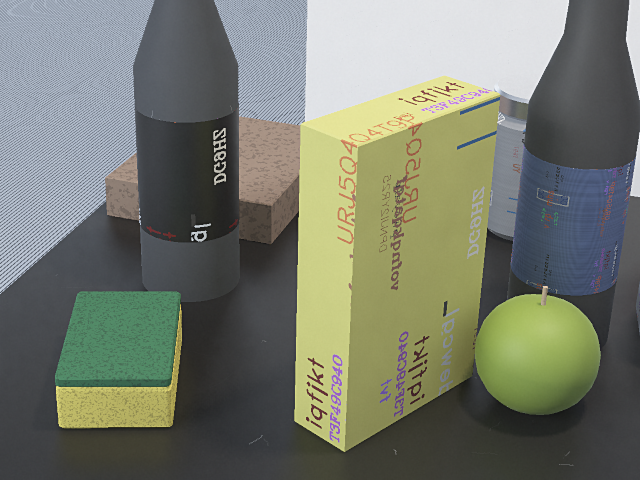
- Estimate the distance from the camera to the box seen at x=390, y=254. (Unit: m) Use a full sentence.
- From the lens, the box seen at x=390, y=254 is about 0.571m away.
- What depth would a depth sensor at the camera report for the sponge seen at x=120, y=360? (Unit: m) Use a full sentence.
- From where the picture was taken, the sponge seen at x=120, y=360 is about 0.612m away.
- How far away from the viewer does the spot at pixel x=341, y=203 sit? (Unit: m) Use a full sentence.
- The image puts the spot at pixel x=341, y=203 at a depth of 0.545m.
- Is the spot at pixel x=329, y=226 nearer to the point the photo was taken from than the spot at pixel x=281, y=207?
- yes
